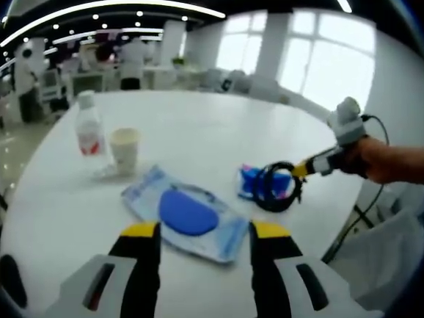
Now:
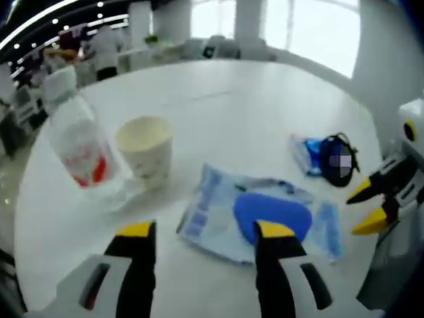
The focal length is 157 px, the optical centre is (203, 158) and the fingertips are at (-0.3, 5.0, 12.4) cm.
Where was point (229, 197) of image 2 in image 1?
[162, 189]
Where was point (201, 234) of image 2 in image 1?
[134, 201]
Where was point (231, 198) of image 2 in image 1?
[162, 190]
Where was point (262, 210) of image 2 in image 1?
[181, 205]
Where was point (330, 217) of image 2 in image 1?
[237, 228]
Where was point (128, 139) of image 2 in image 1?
[116, 137]
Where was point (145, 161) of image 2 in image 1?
[120, 151]
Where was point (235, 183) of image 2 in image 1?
[171, 182]
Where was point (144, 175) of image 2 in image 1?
[118, 160]
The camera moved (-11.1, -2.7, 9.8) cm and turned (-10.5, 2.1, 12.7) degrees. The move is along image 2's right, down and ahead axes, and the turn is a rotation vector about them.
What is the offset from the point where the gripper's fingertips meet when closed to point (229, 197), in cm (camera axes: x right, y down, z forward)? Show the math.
Match in image 1: (162, 189)
Lens distortion: small
With the camera's turn undone = (162, 189) rotated by (10.5, -2.1, -12.7) degrees = (161, 169)
Parallax in x = 161 - 229 = -68 px
Pixels from centre = 161 - 203 = -42 px
Depth = (focal length * move right - pixels from centre * move ahead) / parallax = (157 * (-11.1) - (-42) * 9.8) / (-68) = (-1742.7 - (-411.6)) / (-68) = -1331.1 / (-68) = 19.6 cm
Right of the camera ≈ 3.4 cm
Down from the camera ≈ 5.0 cm
Offset = (right, down, depth) - fingertips = (3.4, 5.0, 19.6) - (-0.3, 5.0, 12.4) = (3.7, 0.0, 7.2) cm
Between the fingers? no
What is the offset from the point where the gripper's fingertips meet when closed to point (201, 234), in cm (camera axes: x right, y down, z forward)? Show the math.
Match in image 1: (134, 201)
Lens distortion: too large to triangulate
Estimated depth ≈ 15.2 cm
Right of the camera ≈ -0.2 cm
Down from the camera ≈ 8.0 cm
Offset = (right, down, depth) - fingertips = (-0.2, 8.0, 15.2) - (-0.3, 5.0, 12.4) = (0.1, 3.0, 2.8) cm
Between the fingers? no
